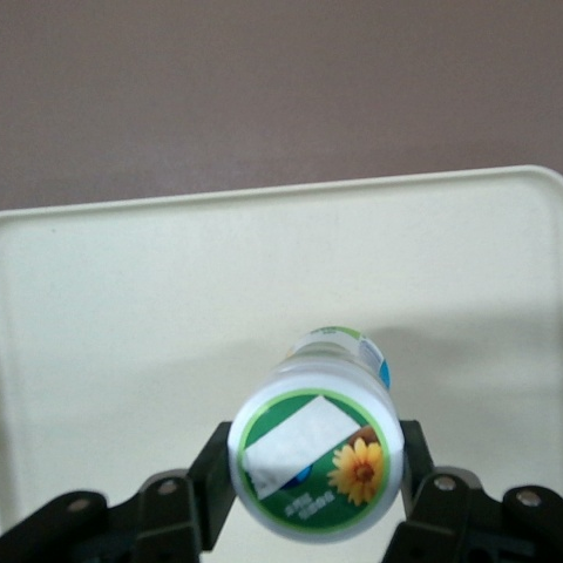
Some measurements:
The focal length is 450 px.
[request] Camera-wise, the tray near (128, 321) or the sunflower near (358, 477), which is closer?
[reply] sunflower
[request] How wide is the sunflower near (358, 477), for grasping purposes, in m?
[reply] 0.015
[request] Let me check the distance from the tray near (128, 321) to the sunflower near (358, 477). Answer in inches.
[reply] 8.6
